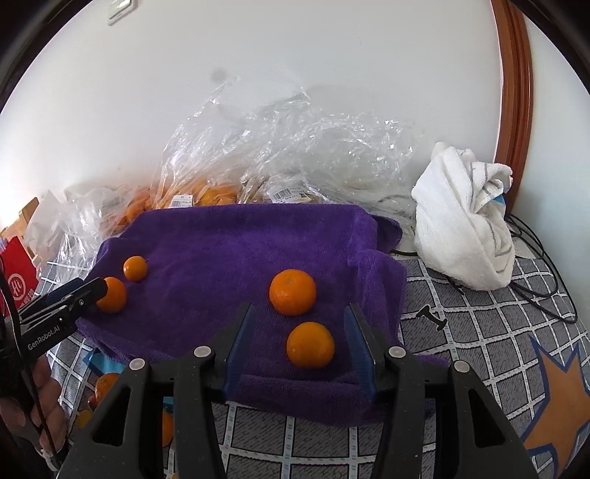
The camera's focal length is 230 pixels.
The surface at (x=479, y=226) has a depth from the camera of 16 centimeters.
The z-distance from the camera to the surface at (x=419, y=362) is 7 centimeters.
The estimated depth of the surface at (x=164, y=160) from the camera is 34 centimeters.
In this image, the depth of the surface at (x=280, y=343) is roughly 17 centimeters.
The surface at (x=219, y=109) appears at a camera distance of 26 centimeters.
